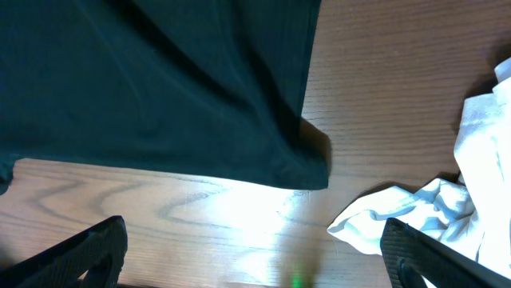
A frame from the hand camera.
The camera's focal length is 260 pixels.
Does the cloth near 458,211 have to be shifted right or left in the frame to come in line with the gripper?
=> Left.
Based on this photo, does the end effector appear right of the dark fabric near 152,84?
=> Yes.
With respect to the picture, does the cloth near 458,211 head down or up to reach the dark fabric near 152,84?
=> Up.
